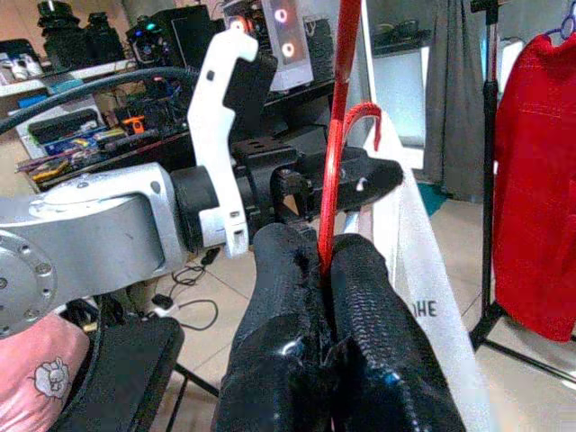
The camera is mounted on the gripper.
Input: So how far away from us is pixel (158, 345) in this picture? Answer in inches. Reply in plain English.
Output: The range from the camera to pixel (158, 345) is 31.8 inches.
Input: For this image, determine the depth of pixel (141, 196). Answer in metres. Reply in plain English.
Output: The range from the camera to pixel (141, 196) is 0.187 metres.
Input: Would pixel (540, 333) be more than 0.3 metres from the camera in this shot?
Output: yes
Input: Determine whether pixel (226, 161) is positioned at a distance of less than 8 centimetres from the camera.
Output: no
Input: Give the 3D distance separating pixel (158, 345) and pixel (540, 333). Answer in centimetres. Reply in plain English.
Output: A string stretched from pixel (158, 345) to pixel (540, 333) would measure 85.2 centimetres.
